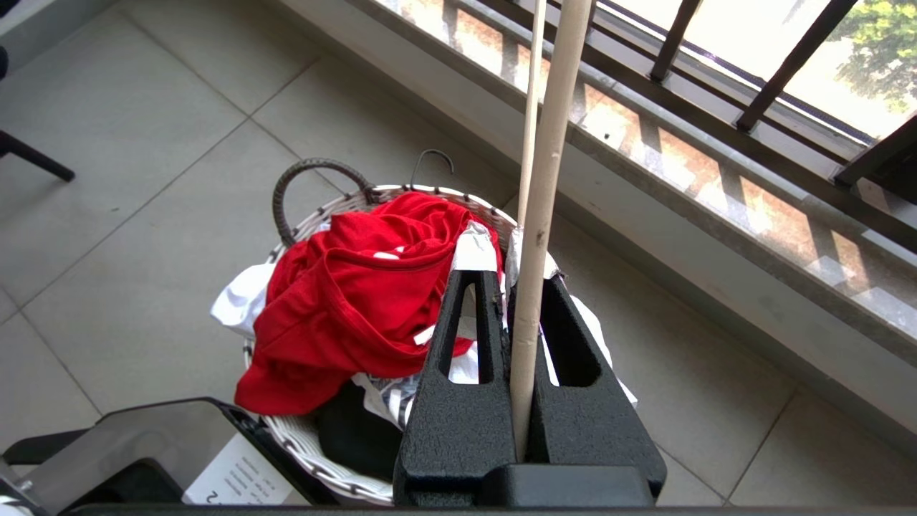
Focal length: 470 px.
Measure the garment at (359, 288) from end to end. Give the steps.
Real size ≈ 25.3 cm
Edge pixels: (309, 411), (397, 197)
Apparent size = √((397 − 309)² + (411 − 197)²) = 231 px
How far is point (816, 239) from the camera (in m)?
0.580
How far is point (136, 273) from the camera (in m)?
0.935
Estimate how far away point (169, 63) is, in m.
1.142
